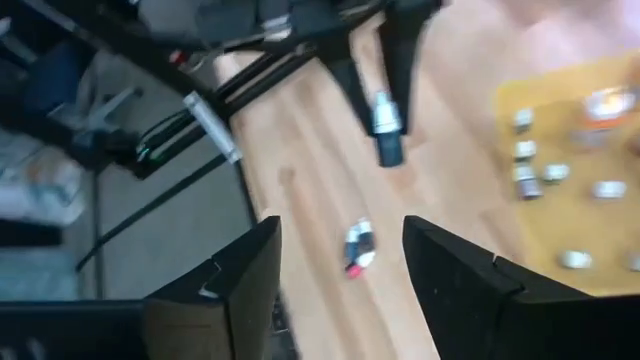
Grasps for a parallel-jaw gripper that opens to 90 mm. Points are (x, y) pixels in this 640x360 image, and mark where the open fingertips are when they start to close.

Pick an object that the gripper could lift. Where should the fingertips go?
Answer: [[587, 185], [627, 192]]

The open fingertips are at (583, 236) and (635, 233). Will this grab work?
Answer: No

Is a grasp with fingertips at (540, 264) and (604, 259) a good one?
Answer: Yes

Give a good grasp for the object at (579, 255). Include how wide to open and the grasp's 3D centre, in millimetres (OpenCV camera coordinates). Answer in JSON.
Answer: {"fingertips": [[560, 245], [582, 277]], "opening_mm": 38, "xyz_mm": [285, 94, 362]}

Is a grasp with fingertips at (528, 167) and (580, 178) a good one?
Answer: Yes

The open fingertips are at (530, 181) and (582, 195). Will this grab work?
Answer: No

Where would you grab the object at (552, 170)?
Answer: [[528, 171], [577, 180]]

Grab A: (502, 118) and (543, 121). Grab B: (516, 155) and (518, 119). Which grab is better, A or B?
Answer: A

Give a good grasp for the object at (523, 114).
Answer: [[506, 124], [538, 123]]

